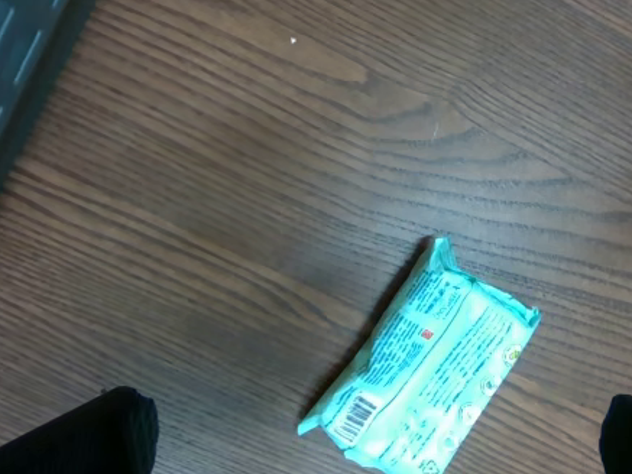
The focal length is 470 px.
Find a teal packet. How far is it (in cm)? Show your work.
Position in the image: (396, 412)
Endpoints: (360, 465), (489, 285)
Apparent size = sqrt((489 - 360)^2 + (465 - 285)^2) = 221 px
True size: about 11.8 cm
Depth = focal length * true size / apparent size = 470 * 11.8 / 221 = 25.1 cm
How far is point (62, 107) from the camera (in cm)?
24.3
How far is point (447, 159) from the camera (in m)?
0.267
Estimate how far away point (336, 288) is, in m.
0.262
